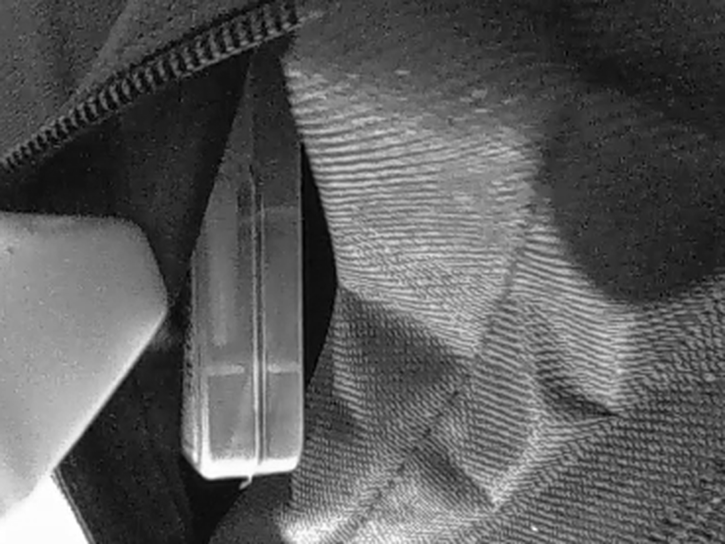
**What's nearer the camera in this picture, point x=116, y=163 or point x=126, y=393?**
point x=116, y=163

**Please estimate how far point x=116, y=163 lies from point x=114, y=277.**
0.016 metres

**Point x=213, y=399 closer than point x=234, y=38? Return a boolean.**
false

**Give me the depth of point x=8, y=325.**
0.089 metres

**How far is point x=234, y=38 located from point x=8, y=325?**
0.042 metres

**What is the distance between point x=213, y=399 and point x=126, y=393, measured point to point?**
0.022 metres

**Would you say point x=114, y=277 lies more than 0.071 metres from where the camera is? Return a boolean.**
true

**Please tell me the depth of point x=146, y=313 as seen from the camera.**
0.110 metres

